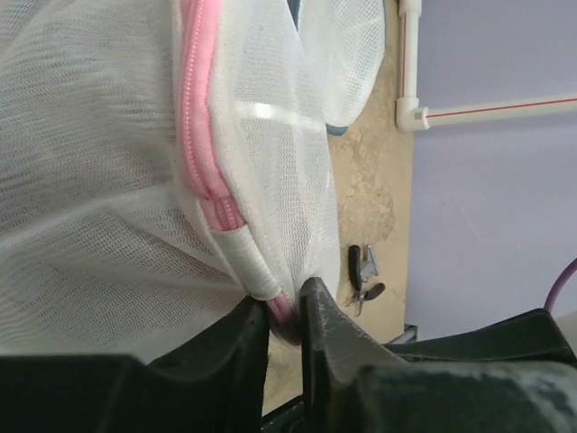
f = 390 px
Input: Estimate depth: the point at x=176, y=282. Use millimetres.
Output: Roughly 129mm.
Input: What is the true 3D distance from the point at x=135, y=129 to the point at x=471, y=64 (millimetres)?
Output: 683mm or so.
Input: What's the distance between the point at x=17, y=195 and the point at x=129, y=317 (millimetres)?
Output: 51mm
